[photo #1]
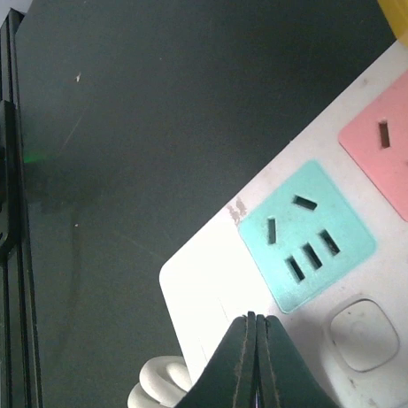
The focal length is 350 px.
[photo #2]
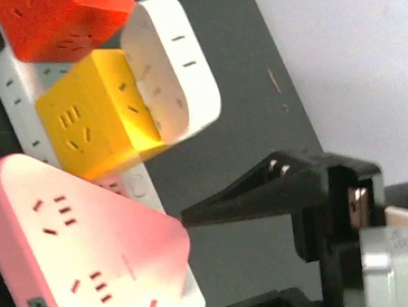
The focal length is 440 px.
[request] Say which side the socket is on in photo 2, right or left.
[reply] Left
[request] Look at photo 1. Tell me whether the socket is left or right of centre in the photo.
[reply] Right
